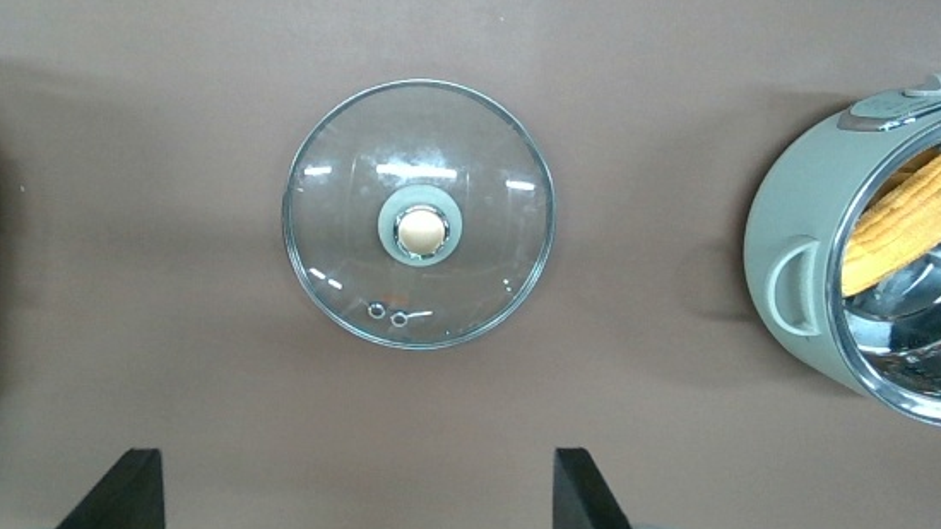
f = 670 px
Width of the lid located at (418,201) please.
236 millimeters
